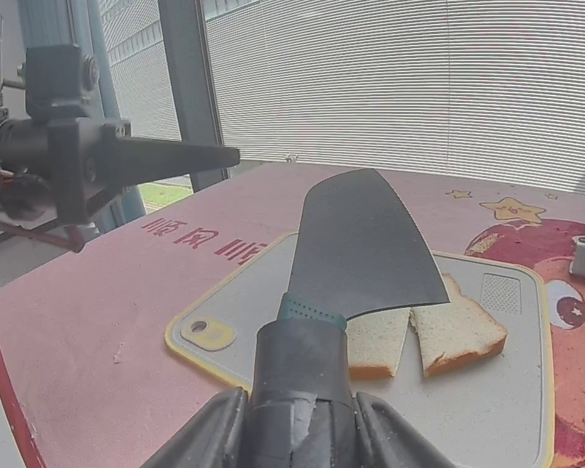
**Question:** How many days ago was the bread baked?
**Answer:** The photo can't show how many days ago the bread was baked.

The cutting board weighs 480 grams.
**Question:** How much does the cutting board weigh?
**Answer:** The cutting board weighs 480 grams.

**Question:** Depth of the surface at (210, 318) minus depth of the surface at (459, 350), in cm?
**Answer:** 7.0 cm

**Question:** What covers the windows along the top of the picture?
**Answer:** White horizontal blinds cover the windows.

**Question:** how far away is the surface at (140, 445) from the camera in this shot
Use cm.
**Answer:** 14.7 cm

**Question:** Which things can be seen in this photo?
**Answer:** Knife, sliced bread, cutting board, pink table, window blinds, robot grippers.

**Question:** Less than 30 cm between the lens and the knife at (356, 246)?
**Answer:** Yes

